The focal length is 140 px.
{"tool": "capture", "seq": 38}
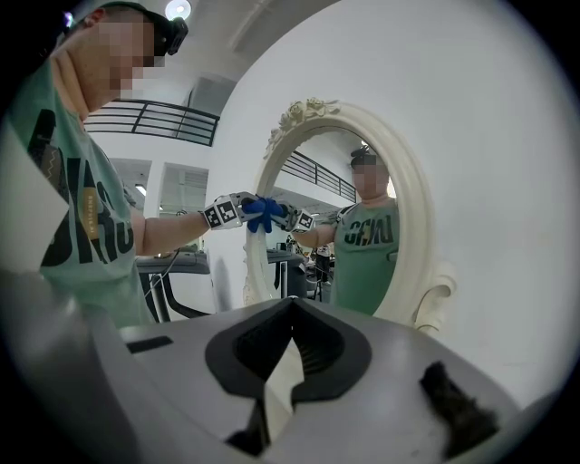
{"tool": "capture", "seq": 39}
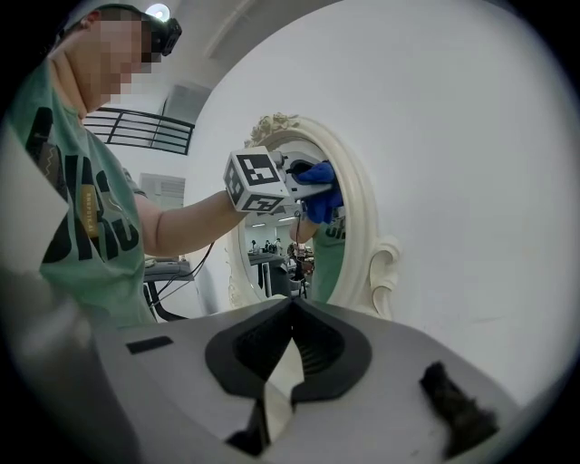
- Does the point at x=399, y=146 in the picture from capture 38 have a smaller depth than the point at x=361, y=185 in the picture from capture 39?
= yes
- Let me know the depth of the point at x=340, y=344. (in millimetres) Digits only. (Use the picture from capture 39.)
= 52
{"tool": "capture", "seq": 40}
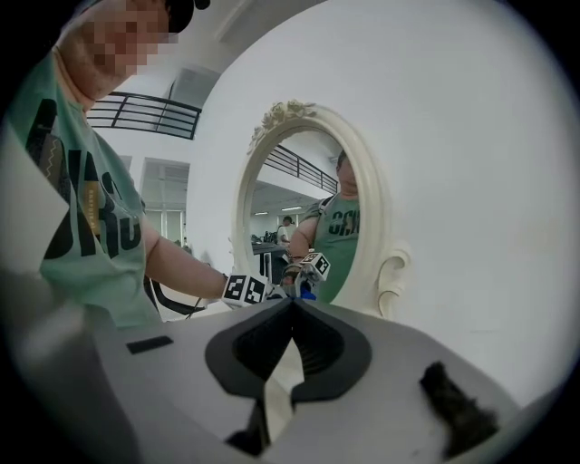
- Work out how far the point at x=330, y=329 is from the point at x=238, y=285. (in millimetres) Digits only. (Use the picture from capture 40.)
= 234
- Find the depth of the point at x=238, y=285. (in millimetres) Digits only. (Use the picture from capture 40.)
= 251
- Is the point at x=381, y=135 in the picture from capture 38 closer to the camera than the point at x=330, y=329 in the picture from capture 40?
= no
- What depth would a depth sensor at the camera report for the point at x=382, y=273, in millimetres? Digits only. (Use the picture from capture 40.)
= 185
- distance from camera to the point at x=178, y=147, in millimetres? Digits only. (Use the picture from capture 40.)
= 1769
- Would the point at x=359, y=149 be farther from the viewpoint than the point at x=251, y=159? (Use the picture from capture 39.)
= yes
